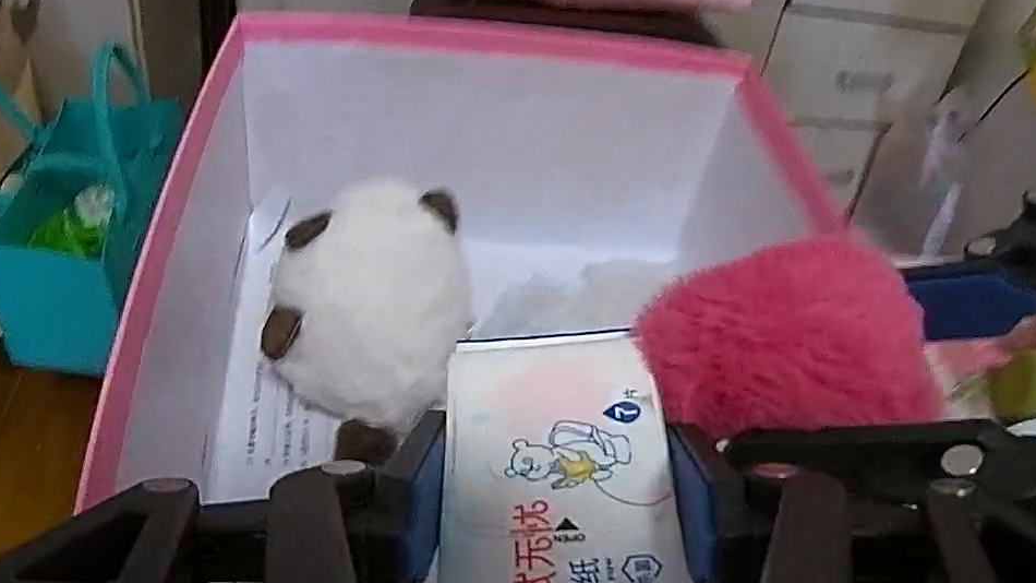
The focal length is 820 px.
For a grab at the centre of this view, which way would the grab be too far relative to the colourful bag at (53, 301), left or right? right
If the robot turns its camera a little to the right, does the colourful bag at (53, 301) move toward the middle of the view? no
